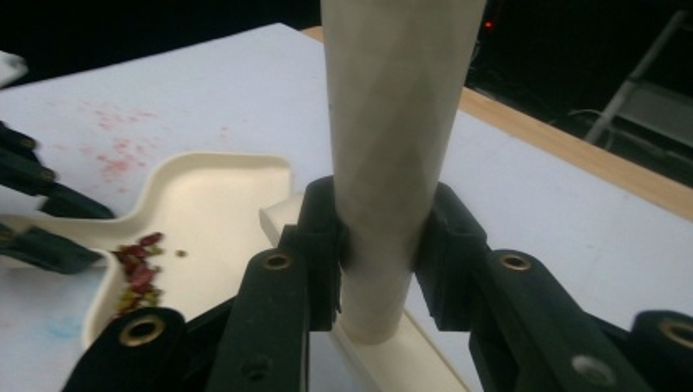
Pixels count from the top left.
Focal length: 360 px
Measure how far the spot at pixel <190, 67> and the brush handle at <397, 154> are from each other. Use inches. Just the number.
17.4
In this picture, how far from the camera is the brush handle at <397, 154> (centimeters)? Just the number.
6.6
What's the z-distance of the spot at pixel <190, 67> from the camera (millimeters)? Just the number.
431
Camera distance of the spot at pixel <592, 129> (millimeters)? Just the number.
1394
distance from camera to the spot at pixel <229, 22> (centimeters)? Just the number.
100.4
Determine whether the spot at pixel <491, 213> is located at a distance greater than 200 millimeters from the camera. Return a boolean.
True
